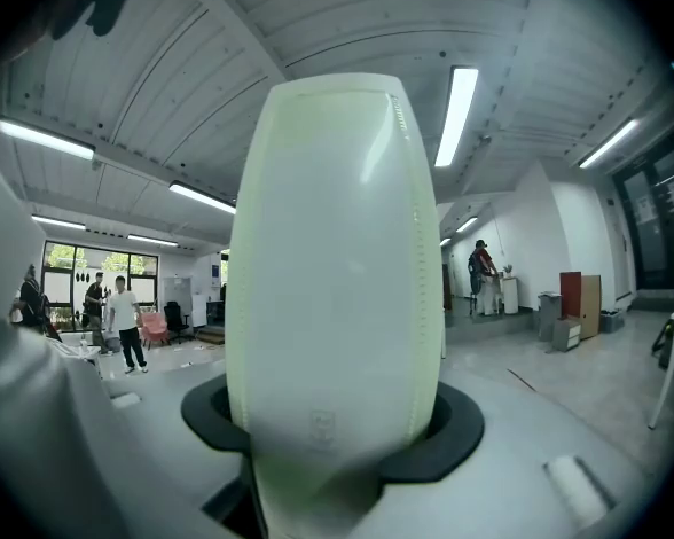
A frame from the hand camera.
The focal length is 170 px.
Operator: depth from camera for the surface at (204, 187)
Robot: Estimated at 2.19 meters.
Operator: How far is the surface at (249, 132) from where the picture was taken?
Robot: It's roughly 1.45 meters from the lens.
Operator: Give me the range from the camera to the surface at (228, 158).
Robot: Its depth is about 1.76 meters.
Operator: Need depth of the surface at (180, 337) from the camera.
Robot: The depth is 3.86 meters.
